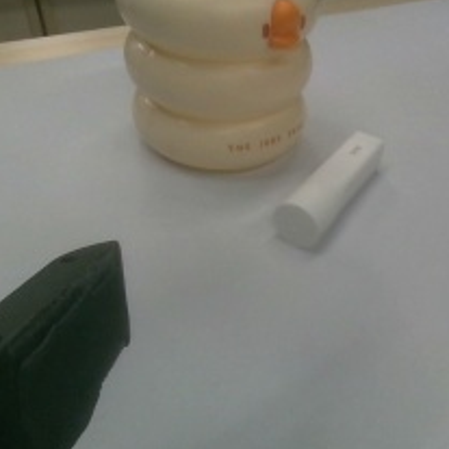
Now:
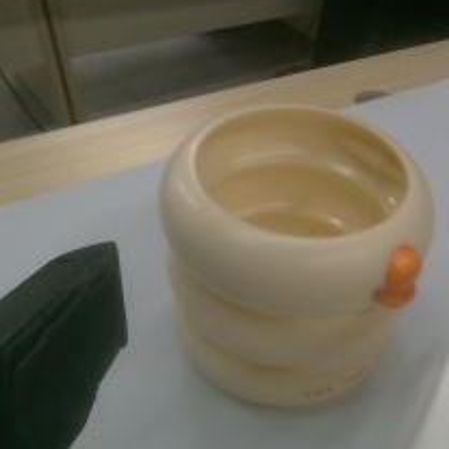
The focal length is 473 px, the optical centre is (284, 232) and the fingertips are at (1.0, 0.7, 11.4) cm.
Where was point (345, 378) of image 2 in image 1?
[261, 139]
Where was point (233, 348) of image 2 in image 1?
[174, 102]
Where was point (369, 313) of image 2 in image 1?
[272, 66]
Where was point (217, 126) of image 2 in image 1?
out of view
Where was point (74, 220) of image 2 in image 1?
[50, 81]
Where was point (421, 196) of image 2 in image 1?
out of view
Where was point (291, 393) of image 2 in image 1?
[219, 147]
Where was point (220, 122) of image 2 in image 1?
out of view
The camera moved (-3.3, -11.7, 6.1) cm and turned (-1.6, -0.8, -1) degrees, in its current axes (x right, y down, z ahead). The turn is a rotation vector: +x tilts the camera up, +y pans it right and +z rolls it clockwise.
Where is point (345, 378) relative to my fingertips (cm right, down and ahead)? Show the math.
In image 1: (261, 139)
Lens distortion: small
Without the rotation = (261, 139) rotated by (1.6, 0.8, 1) degrees = (269, 125)
Shift in y = 125 - 378 = -253 px
Pixels from centre = 125 - 232 = -107 px
Depth = (focal length * move down - pixels from centre * move ahead) / shift = (473 * (-11.7) - (-107) * 6.1) / (-253) = (-5534.1 - (-652.7)) / (-253) = -4881.4 / (-253) = 19.3 cm
Right of the camera = (x - centre x) * depth / focal length = (345 - 284) * 19.3 / 473 = 2.5 cm
Down from the camera = (y - centre y) * depth / focal length = (378 - 232) * 19.3 / 473 = 6.0 cm
From the fingertips = (right, down, depth) - fingertips = (2.5, 6.0, 19.3) - (1.0, 0.7, 11.4) = (1.5, 5.3, 7.9) cm
Between the fingers? no
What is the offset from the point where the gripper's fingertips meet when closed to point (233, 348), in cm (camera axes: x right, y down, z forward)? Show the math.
In image 1: (174, 102)
Lens distortion: small
Without the rotation = (174, 102) rotated by (1.6, 0.8, 1) degrees = (182, 86)
Shift in y = 86 - 348 = -262 px
Pixels from centre = 86 - 232 = -146 px
Depth = (focal length * move down - pixels from centre * move ahead) / shift = (473 * (-11.7) - (-146) * 6.1) / (-262) = (-5534.1 - (-890.6)) / (-262) = -4643.5 / (-262) = 17.7 cm
Right of the camera = (x - centre x) * depth / focal length = (233 - 284) * 17.7 / 473 = -1.9 cm
Down from the camera = (y - centre y) * depth / focal length = (348 - 232) * 17.7 / 473 = 4.3 cm
From the fingertips = (right, down, depth) - fingertips = (-1.9, 4.3, 17.7) - (1.0, 0.7, 11.4) = (-2.9, 3.6, 6.3) cm
Between the fingers? no
